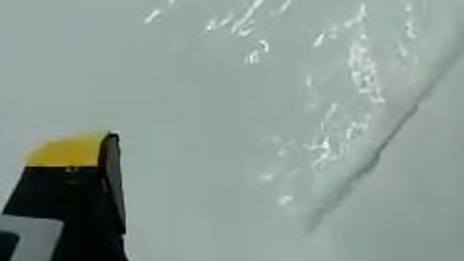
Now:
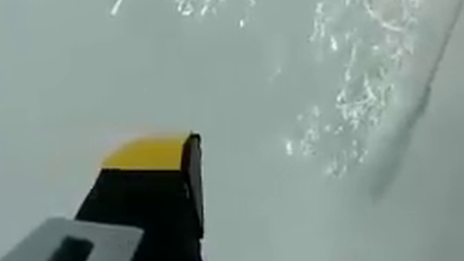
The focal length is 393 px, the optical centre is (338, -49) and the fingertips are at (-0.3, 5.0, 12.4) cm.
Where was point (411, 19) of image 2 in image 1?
[383, 93]
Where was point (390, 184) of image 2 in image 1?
[322, 225]
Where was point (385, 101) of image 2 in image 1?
[338, 156]
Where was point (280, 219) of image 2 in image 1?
[228, 230]
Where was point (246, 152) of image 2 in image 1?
[219, 169]
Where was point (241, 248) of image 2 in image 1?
[184, 255]
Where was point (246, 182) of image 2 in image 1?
[211, 193]
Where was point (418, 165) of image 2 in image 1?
[354, 214]
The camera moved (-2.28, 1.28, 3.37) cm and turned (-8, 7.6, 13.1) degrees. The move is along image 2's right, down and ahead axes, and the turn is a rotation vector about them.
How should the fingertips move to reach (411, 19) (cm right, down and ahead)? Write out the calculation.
In image 1: (383, 93)
Lens distortion: small
Without the rotation = (383, 93) rotated by (8, -7.6, -13.1) degrees = (354, 26)
Disparity in x = 354 - 411 = -57 px
Pixels from centre = 354 - 338 = 16 px
Depth = (focal length * move right - pixels from centre * move ahead) / disparity = (393 * (-2.28) - 16 * 3.37) / (-57) = (-896.04 - 53.92) / (-57) = -949.96 / (-57) = 16.7 cm
Right of the camera = (x - centre x) * depth / focal length = (411 - 338) * 16.7 / 393 = 3.1 cm
Down from the camera = (y - centre y) * depth / focal length = (19 - (-49)) * 16.7 / 393 = 2.9 cm
Offset = (right, down, depth) - fingertips = (3.1, 2.9, 16.7) - (-0.3, 5.0, 12.4) = (3.4, -2.1, 4.3) cm
Between the fingers? no
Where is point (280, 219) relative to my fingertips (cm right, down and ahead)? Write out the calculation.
In image 1: (228, 230)
Lens distortion: too large to triangulate
Estimated depth: about 15.2 cm
Right of the camera: about -2.8 cm
Down from the camera: about 12.6 cm
Offset = (right, down, depth) - fingertips = (-2.8, 12.6, 15.2) - (-0.3, 5.0, 12.4) = (-2.5, 7.6, 2.8) cm
Between the fingers? no
